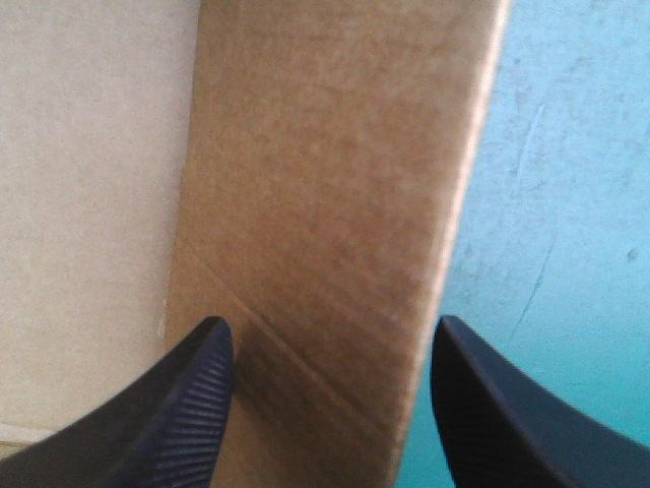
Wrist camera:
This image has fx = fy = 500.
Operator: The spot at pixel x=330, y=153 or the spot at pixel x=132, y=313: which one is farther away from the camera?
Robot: the spot at pixel x=132, y=313
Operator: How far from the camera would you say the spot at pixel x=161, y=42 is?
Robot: approx. 6.5 inches
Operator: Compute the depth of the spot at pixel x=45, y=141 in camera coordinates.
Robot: approx. 6.7 inches
